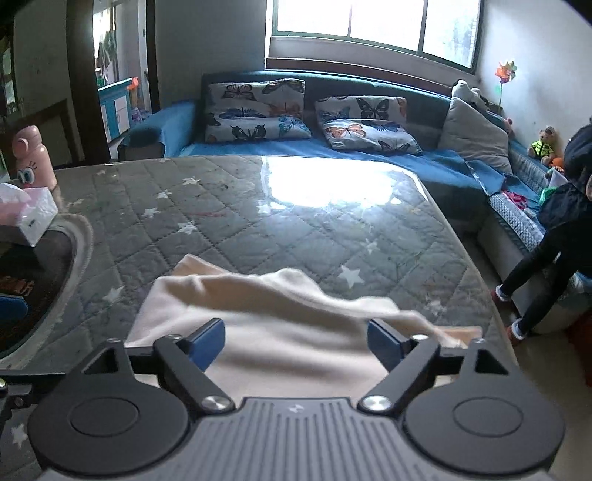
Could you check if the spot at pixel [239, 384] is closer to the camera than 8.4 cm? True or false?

False.

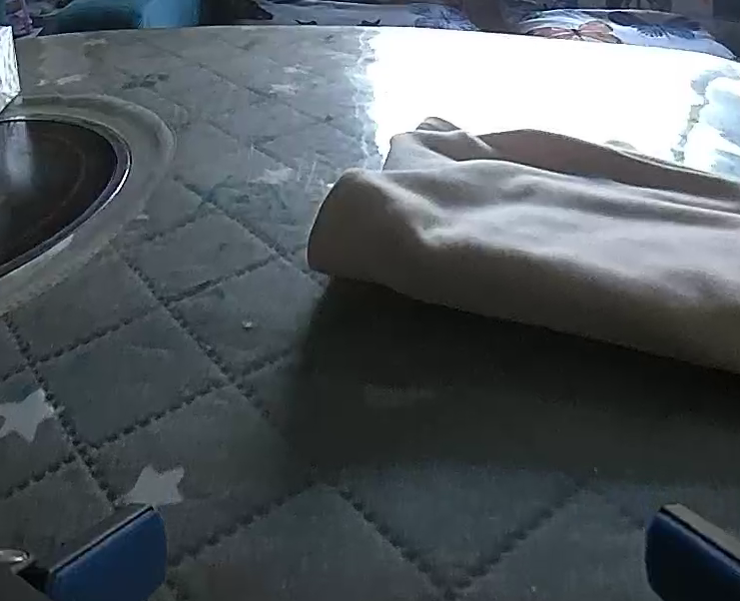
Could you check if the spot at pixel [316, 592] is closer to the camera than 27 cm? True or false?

True.

